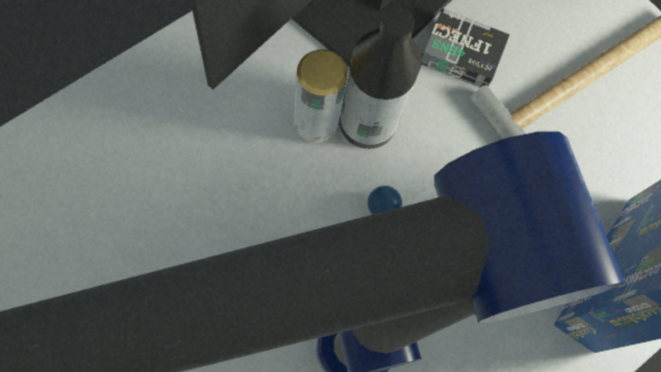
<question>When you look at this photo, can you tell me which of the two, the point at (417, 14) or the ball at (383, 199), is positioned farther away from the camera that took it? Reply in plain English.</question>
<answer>The point at (417, 14) is further away.</answer>
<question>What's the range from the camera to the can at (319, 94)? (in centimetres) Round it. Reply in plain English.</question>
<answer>I'd say 70cm.</answer>
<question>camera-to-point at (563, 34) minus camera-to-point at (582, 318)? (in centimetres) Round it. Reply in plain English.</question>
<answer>Roughly 19cm farther from the camera.</answer>
